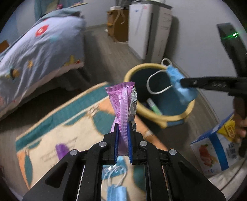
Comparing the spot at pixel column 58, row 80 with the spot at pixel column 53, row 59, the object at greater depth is the spot at pixel column 58, row 80.
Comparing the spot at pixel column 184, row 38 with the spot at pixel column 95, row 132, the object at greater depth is the spot at pixel column 184, row 38.
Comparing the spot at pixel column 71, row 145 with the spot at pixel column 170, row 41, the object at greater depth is the spot at pixel column 170, row 41.
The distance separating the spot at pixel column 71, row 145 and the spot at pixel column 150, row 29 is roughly 82.8 cm.
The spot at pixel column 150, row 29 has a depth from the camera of 54.9 cm.
